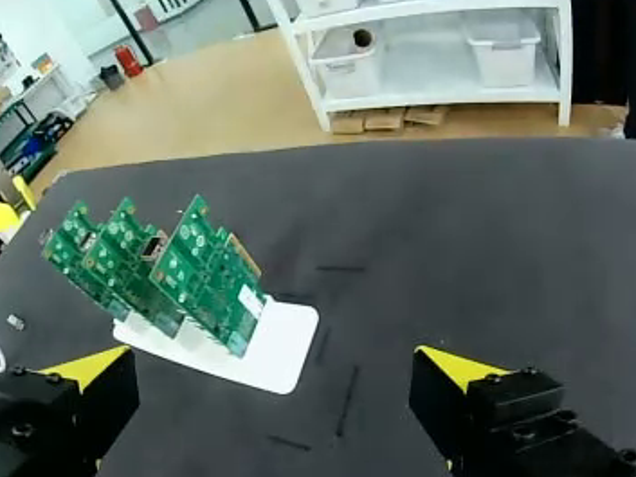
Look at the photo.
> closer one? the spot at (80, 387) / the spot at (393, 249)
the spot at (80, 387)
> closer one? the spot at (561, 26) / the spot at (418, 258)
the spot at (418, 258)
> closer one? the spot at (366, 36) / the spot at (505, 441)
the spot at (505, 441)
